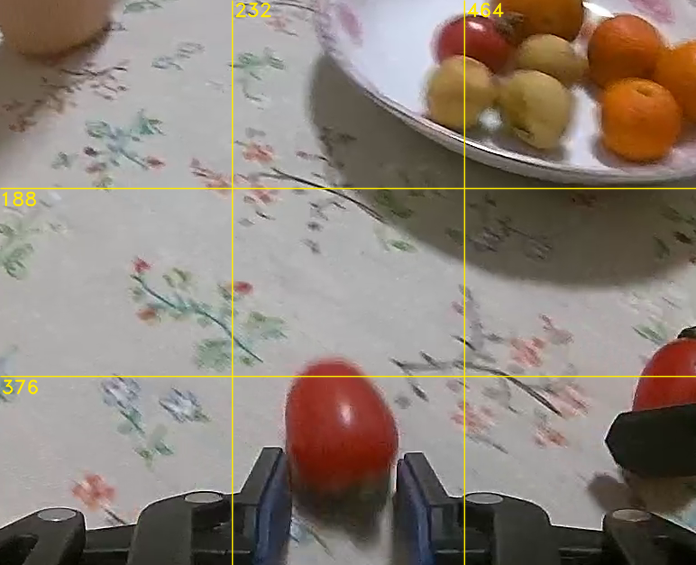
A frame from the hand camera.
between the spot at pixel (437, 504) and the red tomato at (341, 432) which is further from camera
the red tomato at (341, 432)
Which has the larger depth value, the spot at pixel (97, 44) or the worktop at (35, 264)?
the spot at pixel (97, 44)
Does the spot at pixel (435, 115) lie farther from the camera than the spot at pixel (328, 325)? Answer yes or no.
yes
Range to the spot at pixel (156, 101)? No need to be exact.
around 262 mm
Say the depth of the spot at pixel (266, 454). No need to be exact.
around 148 mm
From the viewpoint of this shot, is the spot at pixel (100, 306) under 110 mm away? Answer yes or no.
no
